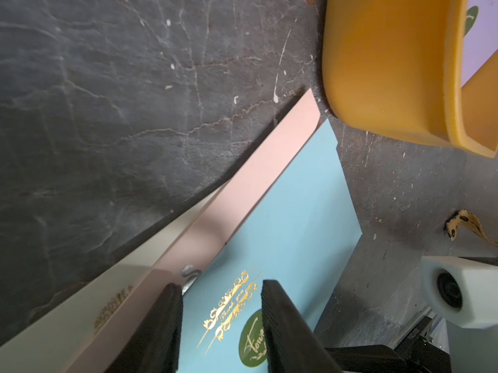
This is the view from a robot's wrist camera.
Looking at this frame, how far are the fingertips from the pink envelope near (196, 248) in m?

0.022

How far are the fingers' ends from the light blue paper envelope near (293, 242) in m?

0.069

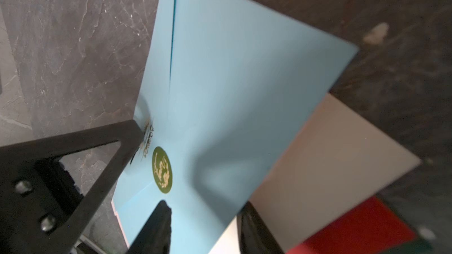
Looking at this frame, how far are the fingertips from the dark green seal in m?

0.066

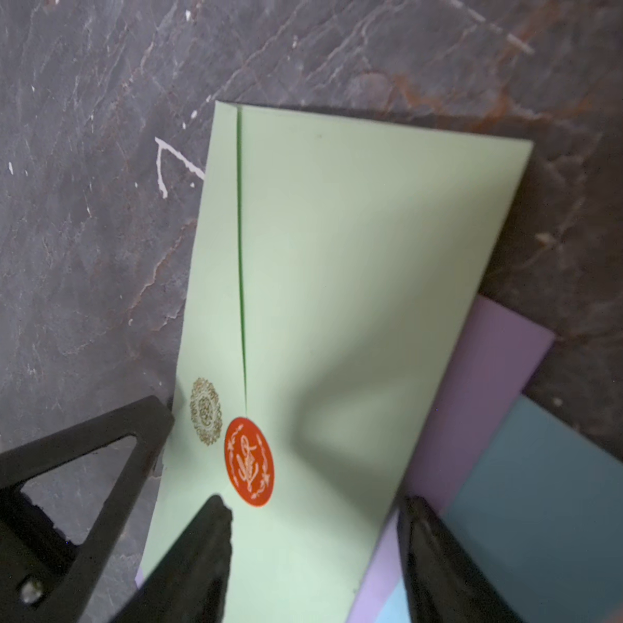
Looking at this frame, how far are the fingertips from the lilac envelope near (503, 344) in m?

0.062

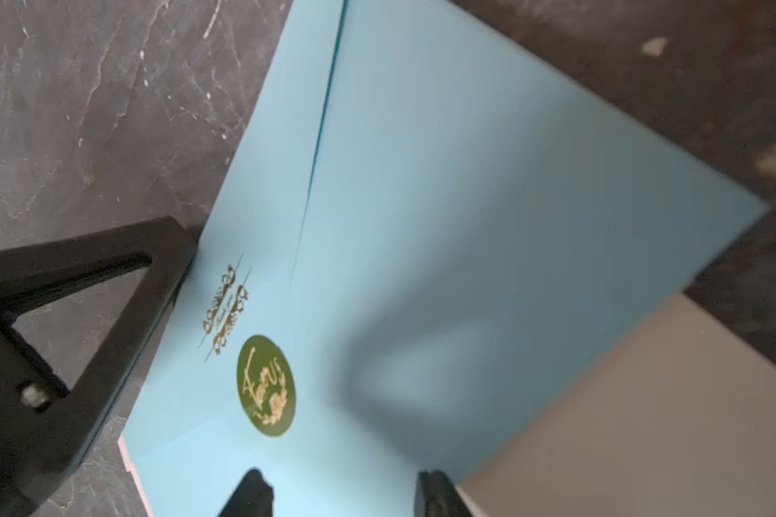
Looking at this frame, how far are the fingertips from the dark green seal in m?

0.060

